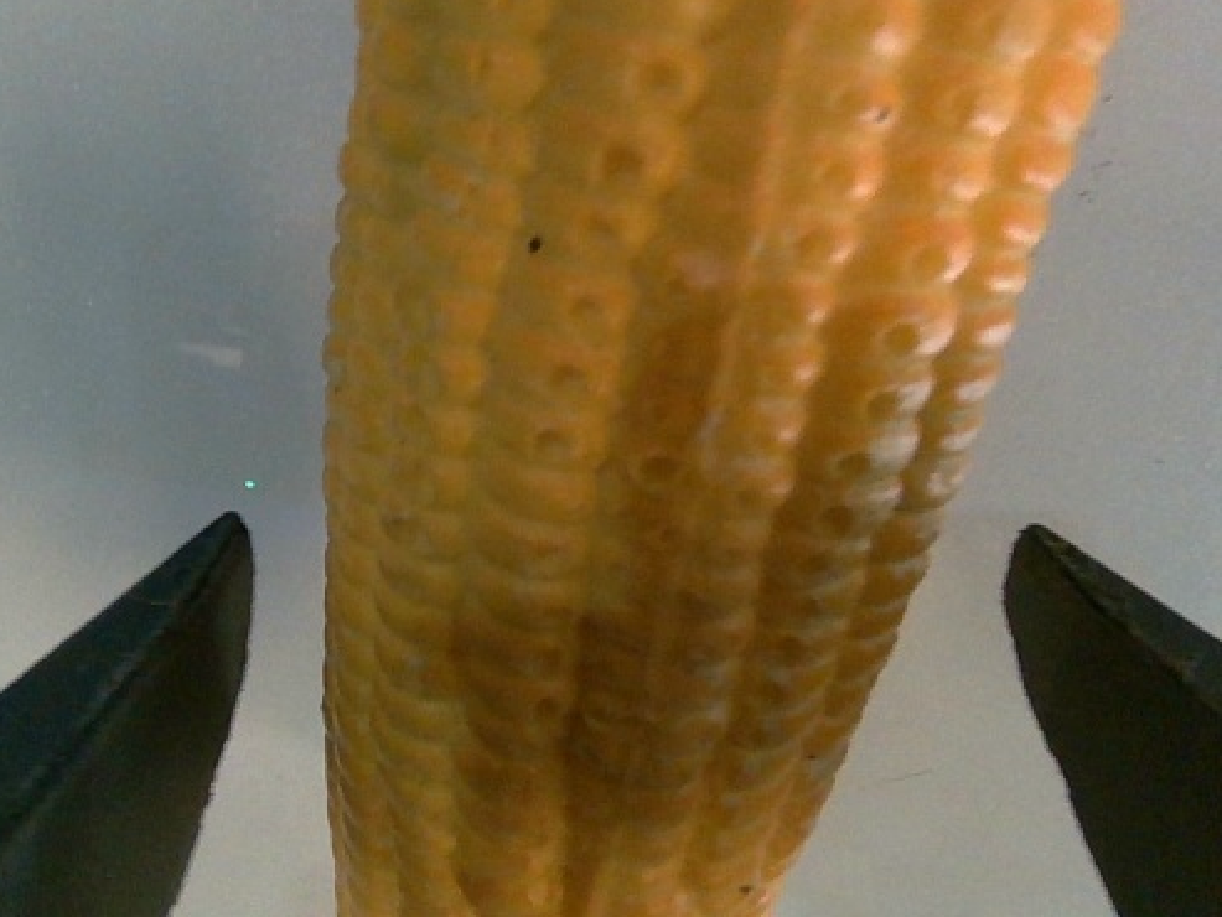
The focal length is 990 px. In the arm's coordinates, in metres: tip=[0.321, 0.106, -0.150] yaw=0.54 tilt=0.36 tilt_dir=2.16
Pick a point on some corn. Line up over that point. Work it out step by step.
Corn: at (623, 350)
Where the gripper would land: (625, 555)
Gap right in the picture ≈ -0.003 m
Gap up in the picture ≈ 0.028 m
Picture right, in the arm's axes = (cos(yaw), sin(yaw)) = (cos(0.54), sin(0.54)) = (0.858, 0.514)
Picture up, in the arm's axes = (-sin(yaw), cos(yaw)) = (-0.514, 0.858)
Move = gap right × picture right + gap up × picture up = -0.003 × (0.858, 0.514) + 0.028 × (-0.514, 0.858) = (-0.017, 0.022) m
Target = tip + move = (0.321, 0.106) + (-0.017, 0.022) = (0.304, 0.128) m
Length of the move = √((-0.017)² + 0.022²) = 0.028 m
Lined up to begin with (within 0.02 m)? 0.028 ≥ 0.02, so no
